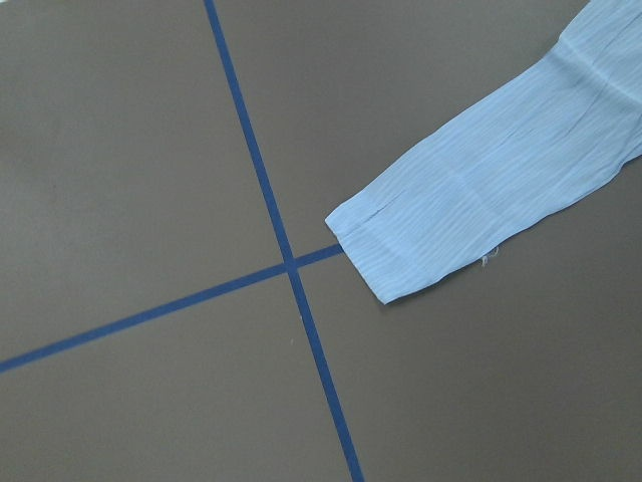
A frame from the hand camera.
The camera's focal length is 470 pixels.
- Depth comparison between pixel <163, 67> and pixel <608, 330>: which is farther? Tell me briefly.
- Pixel <163, 67> lies farther out.
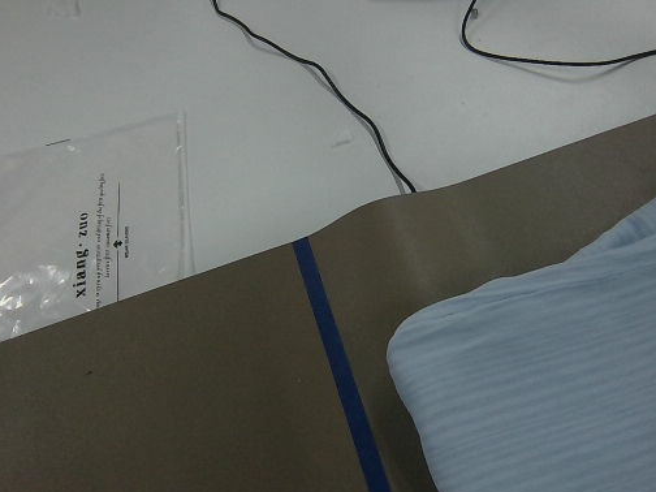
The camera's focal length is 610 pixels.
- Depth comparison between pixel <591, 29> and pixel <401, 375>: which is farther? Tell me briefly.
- Pixel <591, 29> lies farther out.
